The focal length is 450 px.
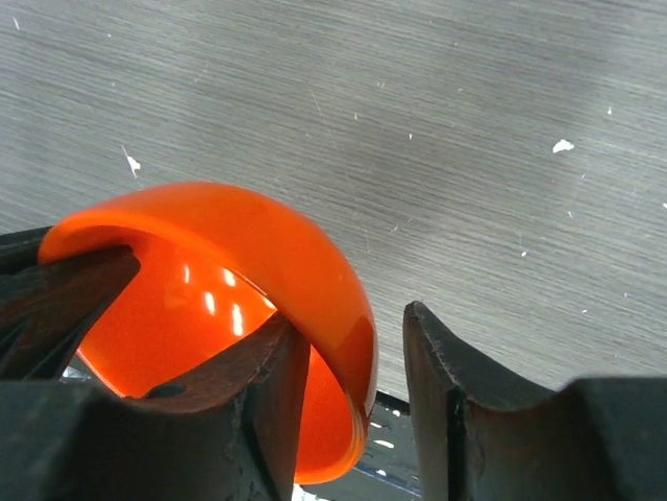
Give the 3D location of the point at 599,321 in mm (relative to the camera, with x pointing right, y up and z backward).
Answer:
(156, -42, -252)

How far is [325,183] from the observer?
284 mm

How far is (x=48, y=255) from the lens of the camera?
0.135m

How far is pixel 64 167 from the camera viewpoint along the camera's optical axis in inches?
13.70

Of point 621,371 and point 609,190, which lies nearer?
point 609,190

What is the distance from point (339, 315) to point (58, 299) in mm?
82

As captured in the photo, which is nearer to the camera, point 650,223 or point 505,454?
point 505,454

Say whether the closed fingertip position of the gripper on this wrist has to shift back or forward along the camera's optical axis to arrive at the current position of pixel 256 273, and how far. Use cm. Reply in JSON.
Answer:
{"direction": "back", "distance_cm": 3.9}

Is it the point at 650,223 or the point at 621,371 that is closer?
the point at 650,223

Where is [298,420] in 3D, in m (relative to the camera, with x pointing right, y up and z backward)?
(-0.009, -0.045, -0.121)

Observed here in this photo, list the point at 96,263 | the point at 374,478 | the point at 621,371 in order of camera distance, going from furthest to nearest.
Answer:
1. the point at 374,478
2. the point at 621,371
3. the point at 96,263

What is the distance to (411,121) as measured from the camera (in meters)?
0.256

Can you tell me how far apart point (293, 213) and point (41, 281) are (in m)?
0.072

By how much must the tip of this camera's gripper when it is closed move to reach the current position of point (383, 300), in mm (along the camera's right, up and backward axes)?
(25, -12, -145)

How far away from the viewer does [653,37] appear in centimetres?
20.7

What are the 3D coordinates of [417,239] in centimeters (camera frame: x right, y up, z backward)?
(5.2, 0.7, -27.5)

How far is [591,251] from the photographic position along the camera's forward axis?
243 mm

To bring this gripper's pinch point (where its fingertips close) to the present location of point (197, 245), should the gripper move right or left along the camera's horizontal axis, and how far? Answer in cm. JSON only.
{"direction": "left", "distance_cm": 4.0}

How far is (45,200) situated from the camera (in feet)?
1.194

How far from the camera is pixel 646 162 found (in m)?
0.222

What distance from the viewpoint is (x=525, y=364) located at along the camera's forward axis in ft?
0.901

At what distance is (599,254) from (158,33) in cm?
29.7

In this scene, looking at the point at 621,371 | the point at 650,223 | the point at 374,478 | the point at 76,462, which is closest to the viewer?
the point at 76,462

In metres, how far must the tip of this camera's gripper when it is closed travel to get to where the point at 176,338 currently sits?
0.077

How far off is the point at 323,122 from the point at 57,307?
182 millimetres

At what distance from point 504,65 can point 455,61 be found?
0.026 meters

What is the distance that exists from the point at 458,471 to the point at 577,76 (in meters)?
0.226
